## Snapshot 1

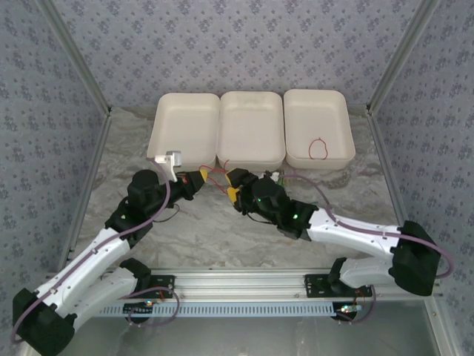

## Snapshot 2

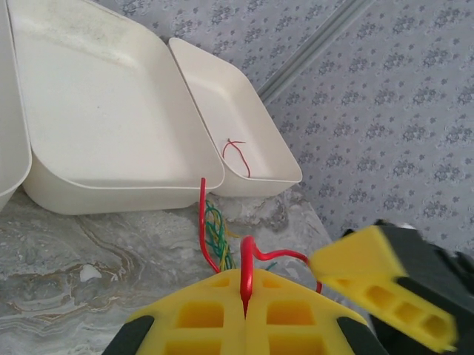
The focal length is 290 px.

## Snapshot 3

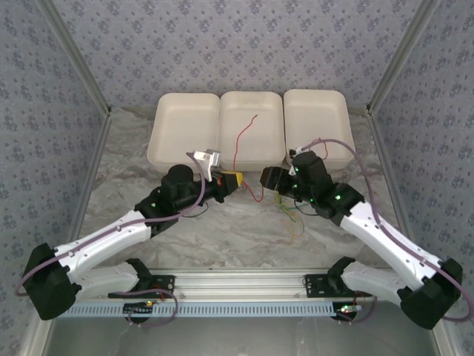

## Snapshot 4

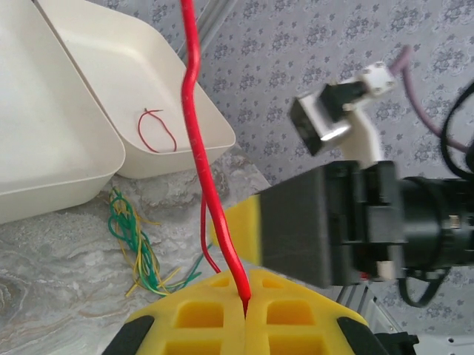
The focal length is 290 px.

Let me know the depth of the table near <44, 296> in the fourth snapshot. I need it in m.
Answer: 0.282
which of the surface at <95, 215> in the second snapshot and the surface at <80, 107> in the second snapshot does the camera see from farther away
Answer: surface at <80, 107> in the second snapshot
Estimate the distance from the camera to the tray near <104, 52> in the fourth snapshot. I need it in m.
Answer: 0.595
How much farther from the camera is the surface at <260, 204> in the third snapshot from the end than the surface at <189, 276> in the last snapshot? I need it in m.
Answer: 0.207
